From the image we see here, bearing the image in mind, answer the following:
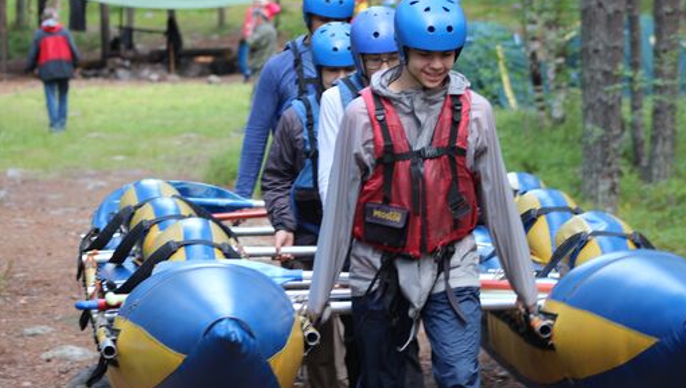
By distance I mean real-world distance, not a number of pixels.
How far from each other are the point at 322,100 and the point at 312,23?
1.37 meters

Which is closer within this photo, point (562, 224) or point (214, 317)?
point (214, 317)

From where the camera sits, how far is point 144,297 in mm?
5120

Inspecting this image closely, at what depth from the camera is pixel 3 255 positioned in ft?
35.7

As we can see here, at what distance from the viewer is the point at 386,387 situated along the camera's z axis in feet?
16.4

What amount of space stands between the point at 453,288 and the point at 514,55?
18.4 metres

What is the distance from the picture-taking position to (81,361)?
7858 mm

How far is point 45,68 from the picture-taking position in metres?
19.2

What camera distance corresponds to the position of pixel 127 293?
5.90 metres

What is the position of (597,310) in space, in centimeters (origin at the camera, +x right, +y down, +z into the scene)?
(103, 47, 517)

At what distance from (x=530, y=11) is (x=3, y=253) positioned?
8.42 m

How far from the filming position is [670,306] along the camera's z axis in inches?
195

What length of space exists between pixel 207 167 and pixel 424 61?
35.5 ft

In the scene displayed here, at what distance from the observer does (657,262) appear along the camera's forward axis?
17.2 ft

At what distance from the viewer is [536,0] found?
16602 mm

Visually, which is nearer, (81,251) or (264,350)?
(264,350)

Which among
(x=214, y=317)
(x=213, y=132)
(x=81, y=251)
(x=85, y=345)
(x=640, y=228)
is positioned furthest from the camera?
(x=213, y=132)

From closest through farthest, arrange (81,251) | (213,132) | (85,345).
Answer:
(81,251) → (85,345) → (213,132)

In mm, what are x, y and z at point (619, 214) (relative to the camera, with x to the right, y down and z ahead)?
(2685, 203, 12372)

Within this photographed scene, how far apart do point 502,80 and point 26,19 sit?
19106 millimetres

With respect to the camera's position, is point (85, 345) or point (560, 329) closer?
point (560, 329)

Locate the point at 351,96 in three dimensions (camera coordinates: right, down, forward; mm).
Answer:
(39, -437, 5718)

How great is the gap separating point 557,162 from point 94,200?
5.29 metres
